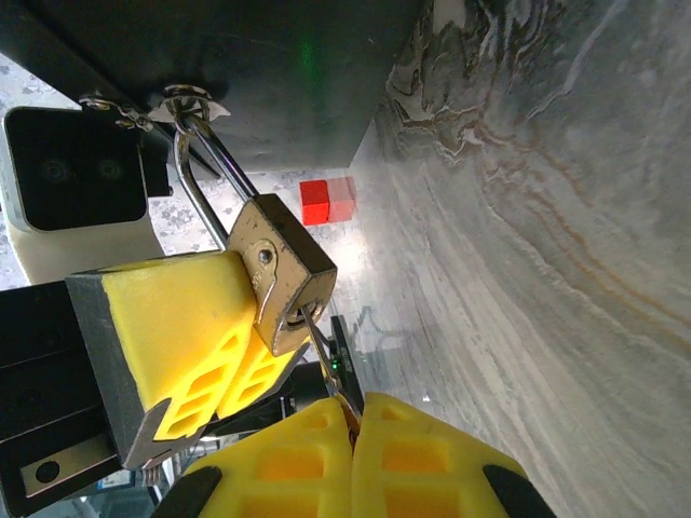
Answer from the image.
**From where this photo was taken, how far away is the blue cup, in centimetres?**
The camera can't see the blue cup from here.

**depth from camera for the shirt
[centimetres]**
I don't see any shirt in this image.

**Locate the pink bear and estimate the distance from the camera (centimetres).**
There isn't a pink bear in this view.

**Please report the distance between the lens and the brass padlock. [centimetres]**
Looks like 9.2 cm.

